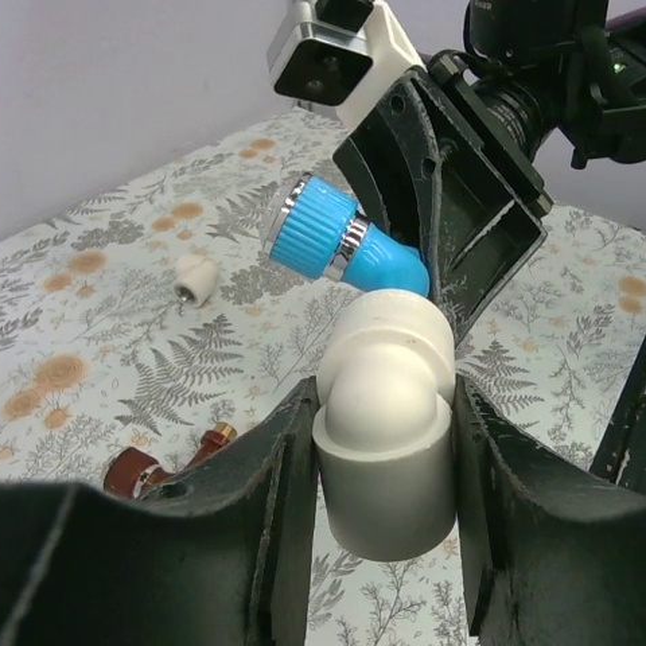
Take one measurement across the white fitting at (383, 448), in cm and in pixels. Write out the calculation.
Physical span ≈ 7.0 cm
Endpoints: (382, 290), (384, 560)
Span in the image = √((384 - 382)² + (560 - 290)²) = 270 px
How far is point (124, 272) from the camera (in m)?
0.61
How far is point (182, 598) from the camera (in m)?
0.06
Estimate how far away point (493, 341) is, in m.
0.58
